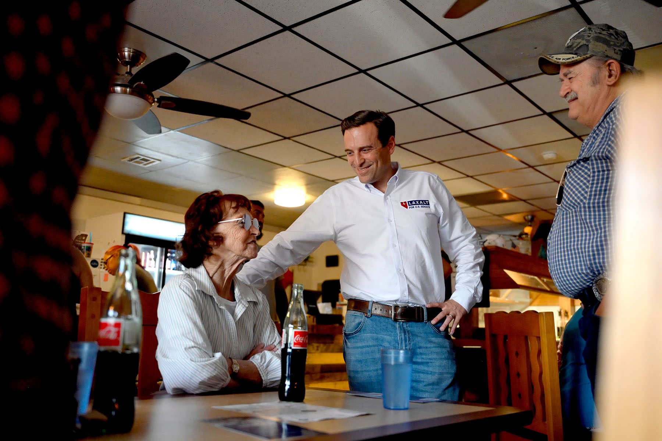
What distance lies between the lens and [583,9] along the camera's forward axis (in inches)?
117

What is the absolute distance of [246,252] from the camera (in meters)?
1.86

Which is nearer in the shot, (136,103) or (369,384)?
(369,384)

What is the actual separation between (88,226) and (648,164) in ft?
25.9

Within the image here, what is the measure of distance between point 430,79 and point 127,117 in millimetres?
2198

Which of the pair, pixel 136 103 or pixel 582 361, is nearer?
pixel 582 361

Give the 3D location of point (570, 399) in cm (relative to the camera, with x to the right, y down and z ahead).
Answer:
(85, 64, 182)

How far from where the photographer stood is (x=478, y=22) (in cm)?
311

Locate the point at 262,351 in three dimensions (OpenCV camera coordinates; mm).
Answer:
(-220, 424, 1656)

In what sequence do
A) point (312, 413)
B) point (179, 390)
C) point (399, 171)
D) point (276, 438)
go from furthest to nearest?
point (399, 171), point (179, 390), point (312, 413), point (276, 438)

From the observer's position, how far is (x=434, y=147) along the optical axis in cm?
535

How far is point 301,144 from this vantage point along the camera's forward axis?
211 inches

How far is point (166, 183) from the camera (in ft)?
23.6

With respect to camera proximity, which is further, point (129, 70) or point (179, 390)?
point (129, 70)

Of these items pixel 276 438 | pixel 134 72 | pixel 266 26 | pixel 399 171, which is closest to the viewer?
pixel 276 438

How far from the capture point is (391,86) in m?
3.98

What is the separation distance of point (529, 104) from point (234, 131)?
2.70m

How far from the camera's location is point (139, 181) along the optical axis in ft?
23.2

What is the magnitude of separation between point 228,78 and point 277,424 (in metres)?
3.47

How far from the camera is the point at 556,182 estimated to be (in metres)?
6.52

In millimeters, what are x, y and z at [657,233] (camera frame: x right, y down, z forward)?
(218, 9, 343)

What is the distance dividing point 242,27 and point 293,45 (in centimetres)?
37

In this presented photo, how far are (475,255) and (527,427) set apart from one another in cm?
67
